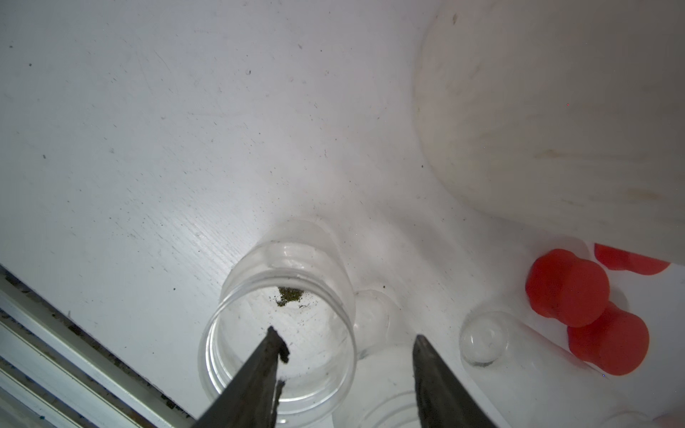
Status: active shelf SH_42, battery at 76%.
Query: What is the depth gap between the gripper fingertips and the red caps seen at <567, 287>, along the approach direction only?
Result: around 11.6 cm
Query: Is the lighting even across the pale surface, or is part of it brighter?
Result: It is uneven, with a brighter patch of glare on part of the surface and dimmer areas toward the edges.
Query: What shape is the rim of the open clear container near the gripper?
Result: Round, like a circle
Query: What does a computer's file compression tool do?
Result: It makes files take up less storage space by encoding their data more efficiently.
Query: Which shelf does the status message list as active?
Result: The active shelf is SH_42.
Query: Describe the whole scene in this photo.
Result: A camera looks down on a pale, speckled surface holding clear containers, several red stopper-like objects and a large off-white rounded object. Dark gripper fingers reach in from the bottom edge, and one of them overlaps an open clear container with some dark greenish-brown bits visible in it. Metallic rails run across the lower left corner.
